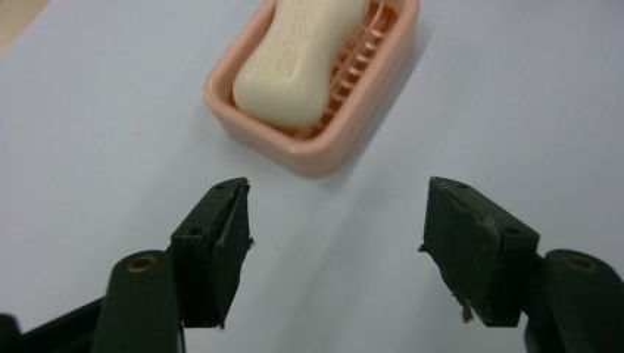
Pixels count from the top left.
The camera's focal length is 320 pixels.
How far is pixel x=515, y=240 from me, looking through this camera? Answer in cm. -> About 6.6 cm.
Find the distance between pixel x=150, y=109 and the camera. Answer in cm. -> About 21.9 cm.
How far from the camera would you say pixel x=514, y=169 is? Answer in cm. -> About 17.5 cm.
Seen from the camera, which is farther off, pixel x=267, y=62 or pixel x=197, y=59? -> Pixel x=197, y=59.
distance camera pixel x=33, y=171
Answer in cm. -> About 21.5 cm.
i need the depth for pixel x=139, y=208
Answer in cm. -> About 19.7 cm.
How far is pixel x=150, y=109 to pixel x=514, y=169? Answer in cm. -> About 23.1 cm.
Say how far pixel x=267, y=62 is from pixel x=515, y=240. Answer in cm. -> About 13.0 cm.
